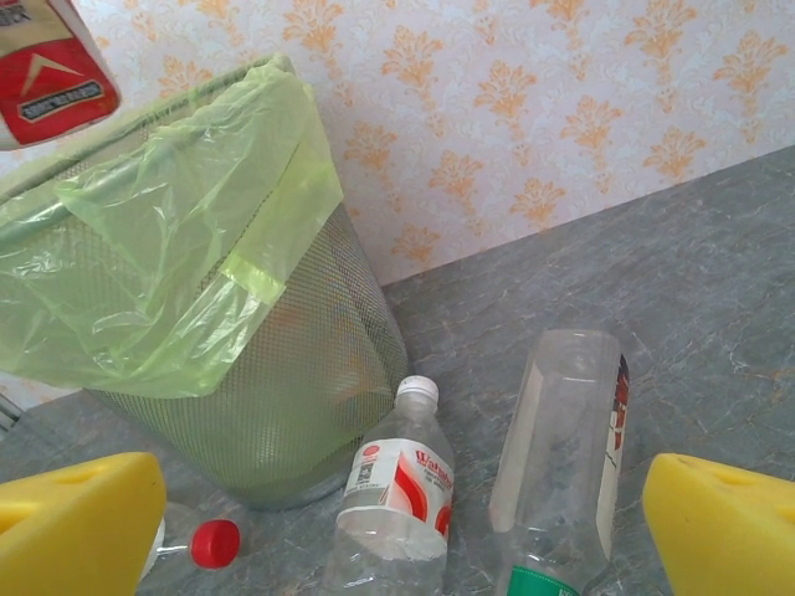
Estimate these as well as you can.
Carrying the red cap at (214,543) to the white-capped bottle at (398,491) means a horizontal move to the right in the frame.
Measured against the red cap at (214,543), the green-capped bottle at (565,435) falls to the right in the image.
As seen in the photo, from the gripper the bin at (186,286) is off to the left.
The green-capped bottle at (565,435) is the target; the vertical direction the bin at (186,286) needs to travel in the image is down.
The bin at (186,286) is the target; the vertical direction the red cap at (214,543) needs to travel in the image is up.
